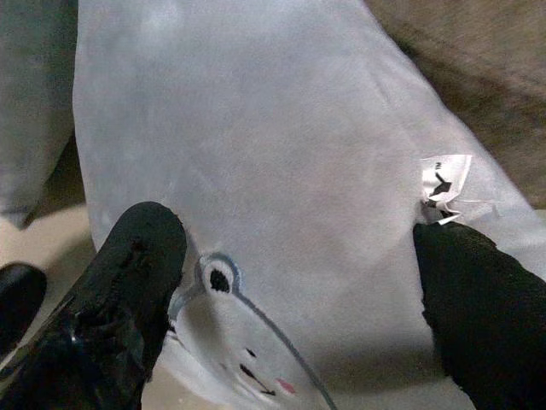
- Say the depth of point x=467, y=335. I need it in inches. Number only.
= 3.1
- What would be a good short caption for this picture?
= Gripper over grey fabric with animal face
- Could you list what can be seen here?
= There are two black gripper fingers, a pale grey fabric item with a cartoon animal face, a small white label, and a brown surface in the corner.
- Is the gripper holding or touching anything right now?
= Its black fingers appear to be at a pale grey piece of soft fabric, with the right one by the fabric's label.
- Point x=519, y=336 or point x=340, y=254, which one's closer?
= point x=519, y=336
- depth from camera for the small white tag at x=444, y=187
I need it in inches. Number only.
= 3.8
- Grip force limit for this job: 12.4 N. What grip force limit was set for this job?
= The grip force limit is 12.4 N.
